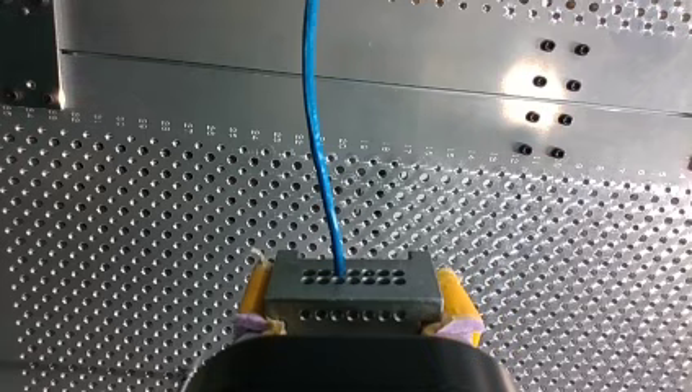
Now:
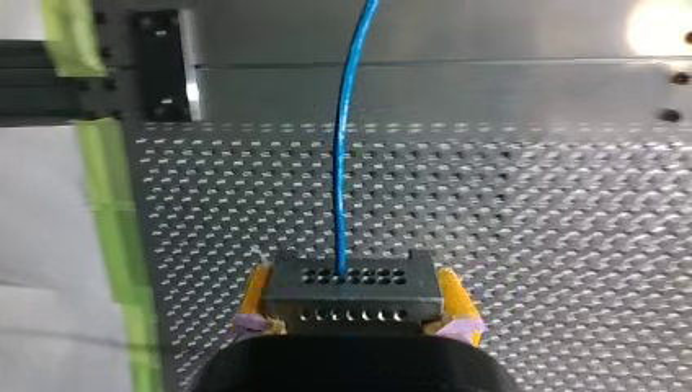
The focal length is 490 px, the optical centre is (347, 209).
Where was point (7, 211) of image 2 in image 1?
out of view
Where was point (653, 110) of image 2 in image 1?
[509, 143]
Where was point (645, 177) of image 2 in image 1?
[503, 203]
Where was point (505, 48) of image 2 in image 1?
[385, 72]
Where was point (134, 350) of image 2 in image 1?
out of view
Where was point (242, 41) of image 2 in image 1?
[122, 31]
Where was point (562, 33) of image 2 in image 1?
[435, 65]
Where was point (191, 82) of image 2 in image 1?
[59, 68]
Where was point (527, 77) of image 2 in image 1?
[404, 102]
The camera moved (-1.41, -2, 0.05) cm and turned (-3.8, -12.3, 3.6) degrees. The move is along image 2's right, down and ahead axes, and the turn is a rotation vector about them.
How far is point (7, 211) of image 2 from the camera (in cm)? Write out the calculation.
Match in image 1: out of view, so can't triangulate
Estimated depth ≈ 55.7 cm
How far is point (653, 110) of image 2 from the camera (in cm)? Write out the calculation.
Match in image 1: (509, 143)
Lens distortion: small
Without the rotation = (509, 143) rotated by (3.8, 12.3, -3.6) degrees = (633, 86)
Disparity in y = 86 - 110 = -24 px
Pixels from centre = 86 - 209 = -123 px
Depth = (focal length * move down - pixels from centre * move ahead) / disparity = (490 * (-2) - (-123) * 0.05) / (-24) = (-980 - (-6.15)) / (-24) = -973.85 / (-24) = 40.6 cm
